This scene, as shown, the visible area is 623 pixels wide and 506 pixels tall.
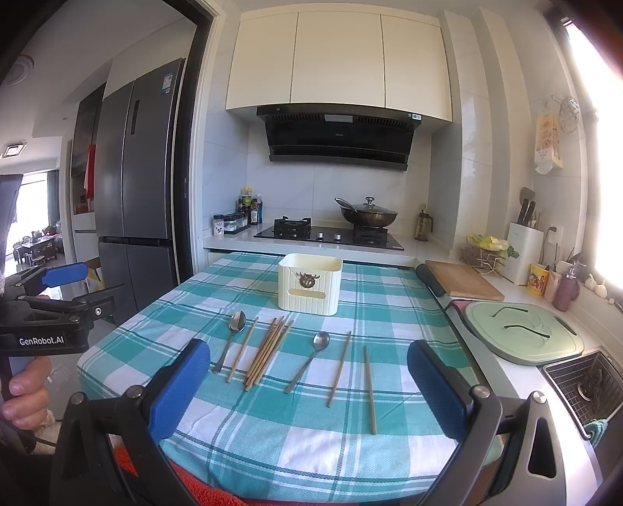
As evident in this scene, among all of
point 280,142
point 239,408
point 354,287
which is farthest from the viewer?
point 280,142

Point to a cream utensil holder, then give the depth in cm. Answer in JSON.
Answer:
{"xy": [310, 282], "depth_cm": 59.5}

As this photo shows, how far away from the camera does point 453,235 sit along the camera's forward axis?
1027 millimetres

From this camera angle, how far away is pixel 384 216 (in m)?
1.163

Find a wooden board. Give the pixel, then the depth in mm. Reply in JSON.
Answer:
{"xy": [463, 279], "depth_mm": 692}

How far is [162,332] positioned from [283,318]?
308 millimetres

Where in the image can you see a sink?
(584, 385)

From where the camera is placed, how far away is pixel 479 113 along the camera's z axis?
77.5 cm

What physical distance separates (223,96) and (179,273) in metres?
1.020

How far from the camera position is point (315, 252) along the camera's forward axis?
3.478ft

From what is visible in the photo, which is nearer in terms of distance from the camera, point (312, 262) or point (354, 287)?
point (312, 262)

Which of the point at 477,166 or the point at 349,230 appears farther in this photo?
the point at 349,230

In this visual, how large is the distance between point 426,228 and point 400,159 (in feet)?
1.492

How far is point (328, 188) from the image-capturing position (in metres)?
1.517

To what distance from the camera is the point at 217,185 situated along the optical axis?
1194 millimetres

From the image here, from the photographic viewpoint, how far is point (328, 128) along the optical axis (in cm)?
121.5

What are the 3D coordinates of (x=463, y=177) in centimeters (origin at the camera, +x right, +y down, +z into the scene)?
(75.3, -44.4, 91.7)

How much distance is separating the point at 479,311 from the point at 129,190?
1690 millimetres

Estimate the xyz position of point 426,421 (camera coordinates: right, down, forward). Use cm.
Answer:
(19.0, 24.3, 29.1)

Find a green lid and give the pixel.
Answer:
(524, 331)

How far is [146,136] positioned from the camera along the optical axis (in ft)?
3.084
